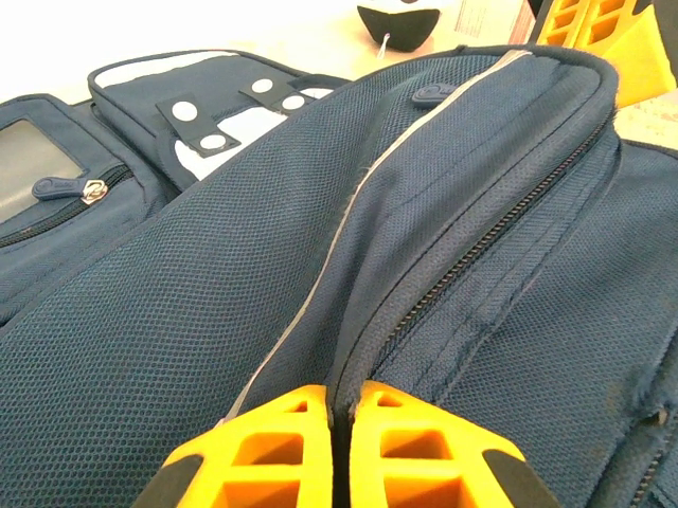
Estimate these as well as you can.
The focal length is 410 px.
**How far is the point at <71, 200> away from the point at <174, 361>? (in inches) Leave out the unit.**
4.7

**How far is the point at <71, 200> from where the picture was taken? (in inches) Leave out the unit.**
8.2

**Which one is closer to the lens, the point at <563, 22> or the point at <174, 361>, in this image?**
point at <174, 361>

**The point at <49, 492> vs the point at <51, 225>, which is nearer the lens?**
point at <49, 492>

